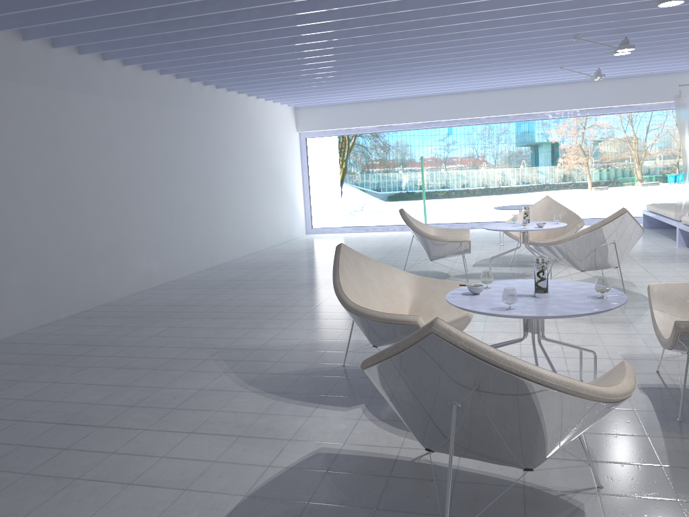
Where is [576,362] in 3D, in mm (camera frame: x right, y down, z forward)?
(1345, 603, 3461)

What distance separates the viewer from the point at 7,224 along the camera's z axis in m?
4.94

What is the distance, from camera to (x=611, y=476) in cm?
220

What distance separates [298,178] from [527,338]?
26.7ft

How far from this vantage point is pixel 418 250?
338 inches

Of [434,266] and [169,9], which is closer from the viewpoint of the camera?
[169,9]

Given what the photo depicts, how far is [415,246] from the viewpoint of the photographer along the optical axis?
29.7 ft

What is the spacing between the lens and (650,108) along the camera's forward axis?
995 cm

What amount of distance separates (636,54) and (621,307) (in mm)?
4760

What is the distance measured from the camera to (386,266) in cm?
367

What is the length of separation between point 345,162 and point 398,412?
11.5 metres

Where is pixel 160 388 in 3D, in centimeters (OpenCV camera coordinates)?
(-106, 75, 344)

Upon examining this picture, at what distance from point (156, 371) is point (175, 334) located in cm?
91

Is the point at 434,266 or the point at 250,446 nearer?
the point at 250,446

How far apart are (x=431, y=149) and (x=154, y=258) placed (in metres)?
7.37

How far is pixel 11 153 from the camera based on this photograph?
5.00 m

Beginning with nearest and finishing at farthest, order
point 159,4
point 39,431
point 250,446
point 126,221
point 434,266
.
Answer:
point 250,446 → point 39,431 → point 159,4 → point 126,221 → point 434,266

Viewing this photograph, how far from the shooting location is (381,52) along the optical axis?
6.72m

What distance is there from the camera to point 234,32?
17.5 feet

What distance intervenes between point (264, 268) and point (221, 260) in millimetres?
996

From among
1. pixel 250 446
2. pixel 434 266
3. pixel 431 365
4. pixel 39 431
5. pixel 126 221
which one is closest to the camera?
pixel 431 365

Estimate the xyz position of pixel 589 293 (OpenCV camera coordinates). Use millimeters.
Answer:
(1160, 164, 2829)

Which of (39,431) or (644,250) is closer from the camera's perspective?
(39,431)
